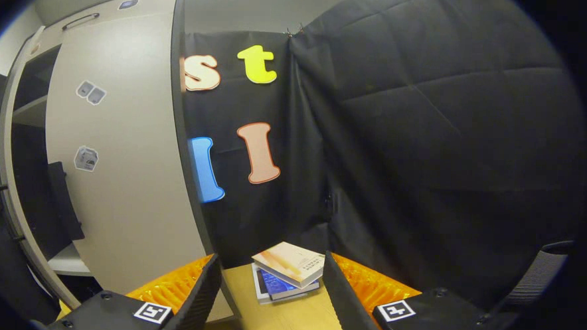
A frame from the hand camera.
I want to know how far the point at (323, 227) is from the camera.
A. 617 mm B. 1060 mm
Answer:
B. 1060 mm
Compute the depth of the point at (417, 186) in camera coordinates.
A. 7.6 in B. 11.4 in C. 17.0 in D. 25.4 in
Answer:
D. 25.4 in
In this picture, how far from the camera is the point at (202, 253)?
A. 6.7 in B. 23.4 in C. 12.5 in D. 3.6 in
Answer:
C. 12.5 in
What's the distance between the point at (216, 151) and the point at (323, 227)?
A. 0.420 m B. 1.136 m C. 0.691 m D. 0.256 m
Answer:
C. 0.691 m
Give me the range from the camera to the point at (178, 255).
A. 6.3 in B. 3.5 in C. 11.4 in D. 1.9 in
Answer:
C. 11.4 in
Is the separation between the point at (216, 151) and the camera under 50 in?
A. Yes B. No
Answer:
A. Yes
